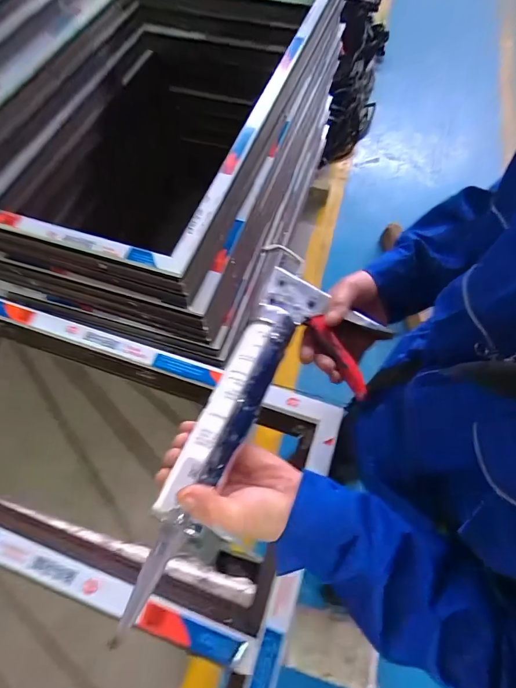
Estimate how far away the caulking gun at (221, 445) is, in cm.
35.8
